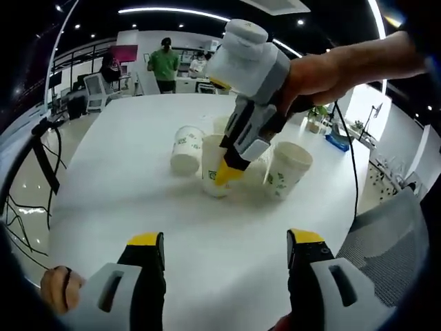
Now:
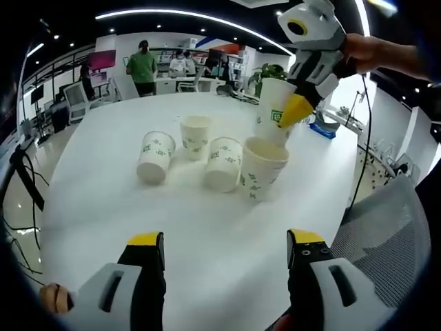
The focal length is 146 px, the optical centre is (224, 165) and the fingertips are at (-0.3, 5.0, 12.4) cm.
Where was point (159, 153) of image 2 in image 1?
[194, 147]
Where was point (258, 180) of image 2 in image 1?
[285, 179]
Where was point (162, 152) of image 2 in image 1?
[198, 146]
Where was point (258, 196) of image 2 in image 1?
[282, 195]
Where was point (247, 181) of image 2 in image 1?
[274, 180]
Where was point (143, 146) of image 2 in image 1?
[178, 139]
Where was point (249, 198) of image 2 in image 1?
[273, 196]
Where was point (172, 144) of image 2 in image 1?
[205, 140]
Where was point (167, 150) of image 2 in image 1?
[201, 145]
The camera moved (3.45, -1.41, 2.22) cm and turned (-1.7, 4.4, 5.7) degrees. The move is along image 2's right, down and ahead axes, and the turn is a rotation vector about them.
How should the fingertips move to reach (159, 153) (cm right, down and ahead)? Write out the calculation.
In image 1: (194, 147)
Lens distortion: too large to triangulate
Depth ≈ 23.1 cm
Right of the camera ≈ -11.1 cm
Down from the camera ≈ -1.9 cm
From the fingertips = (right, down, depth) − fingertips = (-11.1, -1.9, 23.1) − (-0.3, 5.0, 12.4) = (-10.8, -6.9, 10.7) cm
Between the fingers? no
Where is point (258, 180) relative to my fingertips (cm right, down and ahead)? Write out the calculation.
In image 1: (285, 179)
Lens distortion: too large to triangulate
Depth ≈ 20.9 cm
Right of the camera = (x − centre x) × depth / focal length = (258 − 224) × 20.9 / 146 = 4.9 cm
Down from the camera = (y − centre y) × depth / focal length = (180 − 165) × 20.9 / 146 = 2.1 cm
From the fingertips = (right, down, depth) − fingertips = (4.9, 2.1, 20.9) − (-0.3, 5.0, 12.4) = (5.2, -2.9, 8.5) cm
Between the fingers? no
